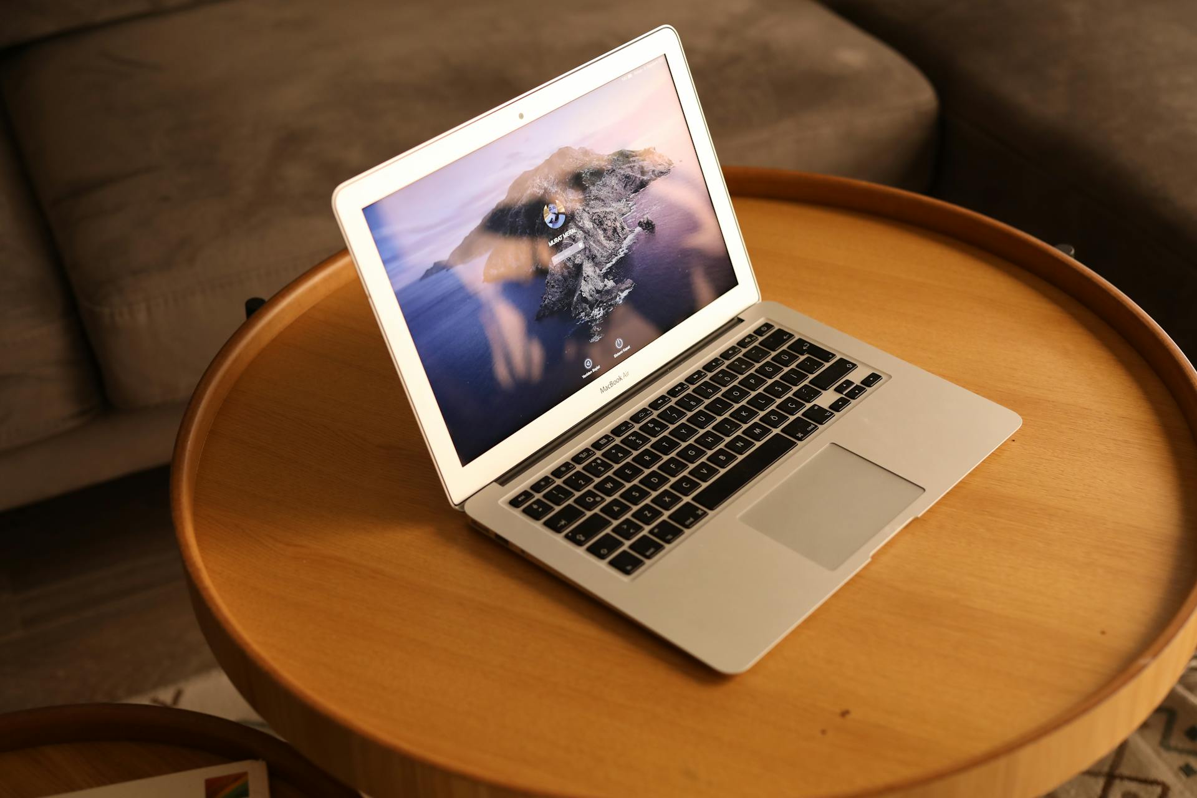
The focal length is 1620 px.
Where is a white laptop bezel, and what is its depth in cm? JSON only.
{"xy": [469, 144], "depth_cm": 90.1}
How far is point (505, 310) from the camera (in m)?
0.923
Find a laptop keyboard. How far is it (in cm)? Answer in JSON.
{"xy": [693, 447], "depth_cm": 93.9}
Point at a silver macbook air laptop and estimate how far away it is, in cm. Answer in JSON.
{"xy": [639, 366], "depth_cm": 98.7}
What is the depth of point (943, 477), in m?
0.921
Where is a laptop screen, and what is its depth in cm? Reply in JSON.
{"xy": [551, 254], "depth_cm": 93.8}
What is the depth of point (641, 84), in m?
0.976
